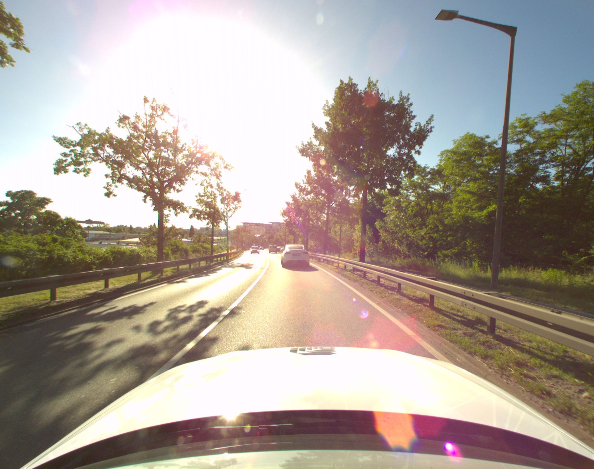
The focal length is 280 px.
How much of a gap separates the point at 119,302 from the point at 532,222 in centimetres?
2133

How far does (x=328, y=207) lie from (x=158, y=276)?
17702 millimetres

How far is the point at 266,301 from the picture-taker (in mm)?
7437

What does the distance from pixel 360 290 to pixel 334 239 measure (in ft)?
136

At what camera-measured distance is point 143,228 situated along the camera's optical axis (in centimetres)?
3083

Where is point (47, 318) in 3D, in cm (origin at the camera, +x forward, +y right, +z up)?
(613, -532, -179)

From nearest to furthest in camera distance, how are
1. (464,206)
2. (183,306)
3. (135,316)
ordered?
(135,316) → (183,306) → (464,206)

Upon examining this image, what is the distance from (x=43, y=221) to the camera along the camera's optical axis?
18131mm

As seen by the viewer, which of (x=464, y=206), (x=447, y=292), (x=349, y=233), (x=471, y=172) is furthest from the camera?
(x=349, y=233)

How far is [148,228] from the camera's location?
31.0 meters

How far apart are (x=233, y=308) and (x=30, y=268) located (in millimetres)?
9260

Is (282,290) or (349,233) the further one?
(349,233)

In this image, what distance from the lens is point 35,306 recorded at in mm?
6824

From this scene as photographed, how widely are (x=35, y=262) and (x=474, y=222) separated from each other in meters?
23.0

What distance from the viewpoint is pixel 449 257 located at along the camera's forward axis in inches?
794

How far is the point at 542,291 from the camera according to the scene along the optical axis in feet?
28.6

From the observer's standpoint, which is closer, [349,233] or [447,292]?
[447,292]

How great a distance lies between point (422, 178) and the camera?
3551cm

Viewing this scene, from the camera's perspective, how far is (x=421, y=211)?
33.6 meters

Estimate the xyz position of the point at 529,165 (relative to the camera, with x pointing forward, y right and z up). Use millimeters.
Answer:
(18044, 15587, 4537)

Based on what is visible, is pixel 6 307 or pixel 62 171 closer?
pixel 6 307

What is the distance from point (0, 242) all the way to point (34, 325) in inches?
331

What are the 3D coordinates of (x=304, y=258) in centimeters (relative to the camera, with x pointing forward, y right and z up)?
(1841, 49, -156)
